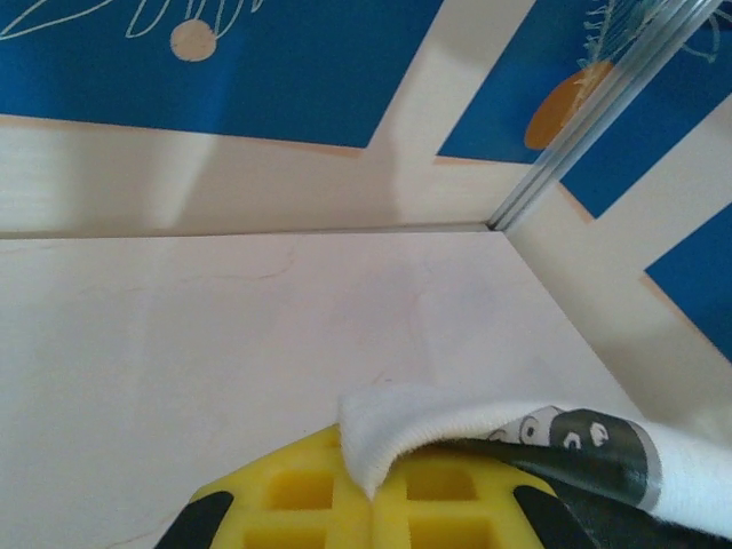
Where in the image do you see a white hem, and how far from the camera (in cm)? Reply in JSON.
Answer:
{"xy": [402, 430], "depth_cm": 7.2}

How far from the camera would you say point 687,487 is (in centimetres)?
7.5

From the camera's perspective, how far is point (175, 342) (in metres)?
0.419

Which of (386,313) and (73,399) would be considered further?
(386,313)

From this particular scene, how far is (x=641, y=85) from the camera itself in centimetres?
67.1

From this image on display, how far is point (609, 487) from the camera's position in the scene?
0.238ft

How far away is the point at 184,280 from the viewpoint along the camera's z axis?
468mm

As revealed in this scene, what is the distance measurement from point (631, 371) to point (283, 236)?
590mm

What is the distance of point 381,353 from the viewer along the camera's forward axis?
521 mm

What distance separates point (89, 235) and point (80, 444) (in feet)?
0.733

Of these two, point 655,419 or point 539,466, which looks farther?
point 655,419

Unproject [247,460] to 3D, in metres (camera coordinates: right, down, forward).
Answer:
(-0.101, 0.158, 0.380)

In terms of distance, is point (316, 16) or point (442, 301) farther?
point (442, 301)

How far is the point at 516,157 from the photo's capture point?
73.9 centimetres

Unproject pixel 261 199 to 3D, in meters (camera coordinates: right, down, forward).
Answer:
(-0.127, -0.089, 0.541)

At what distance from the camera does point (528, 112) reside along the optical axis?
658mm

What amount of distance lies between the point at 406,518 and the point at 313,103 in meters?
0.464
